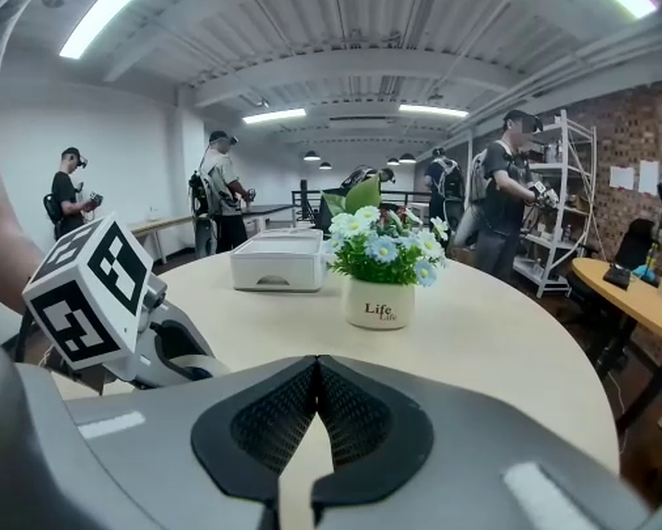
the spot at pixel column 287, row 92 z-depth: 2.93 m
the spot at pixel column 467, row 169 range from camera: 3.62 m
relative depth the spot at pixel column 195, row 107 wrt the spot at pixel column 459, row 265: 1.82 m
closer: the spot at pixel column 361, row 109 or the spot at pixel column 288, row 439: The spot at pixel column 288, row 439
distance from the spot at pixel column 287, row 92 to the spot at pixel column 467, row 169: 4.06 m
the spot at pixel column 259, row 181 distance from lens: 4.38 m
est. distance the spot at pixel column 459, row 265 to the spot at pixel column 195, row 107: 4.26 m
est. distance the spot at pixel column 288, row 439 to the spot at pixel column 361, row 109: 4.91 m
